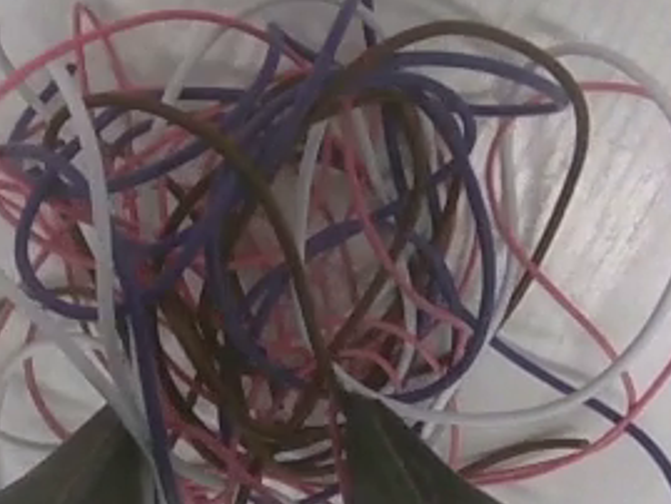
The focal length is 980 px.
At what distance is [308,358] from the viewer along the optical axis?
15.9 cm

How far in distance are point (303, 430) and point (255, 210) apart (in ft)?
0.118

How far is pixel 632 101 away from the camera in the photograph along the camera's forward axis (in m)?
0.171

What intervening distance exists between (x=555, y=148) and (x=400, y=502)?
0.089 meters

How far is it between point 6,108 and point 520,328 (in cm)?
10.0

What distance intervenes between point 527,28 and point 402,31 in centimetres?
2.1

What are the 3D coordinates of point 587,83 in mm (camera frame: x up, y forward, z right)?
(28, 170, 42)

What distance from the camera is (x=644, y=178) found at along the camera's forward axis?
174 mm

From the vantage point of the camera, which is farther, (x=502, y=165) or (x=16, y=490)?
(x=502, y=165)

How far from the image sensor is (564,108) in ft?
0.557

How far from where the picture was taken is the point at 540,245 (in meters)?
0.174

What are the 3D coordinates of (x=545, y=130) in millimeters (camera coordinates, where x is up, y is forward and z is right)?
(20, 172, 35)

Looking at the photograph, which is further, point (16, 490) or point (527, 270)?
point (527, 270)

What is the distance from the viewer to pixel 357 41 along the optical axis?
0.163m

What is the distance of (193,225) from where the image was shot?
0.143 meters

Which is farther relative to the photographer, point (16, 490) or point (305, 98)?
point (305, 98)

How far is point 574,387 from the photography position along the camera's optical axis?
181mm

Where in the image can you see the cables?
(270, 250)
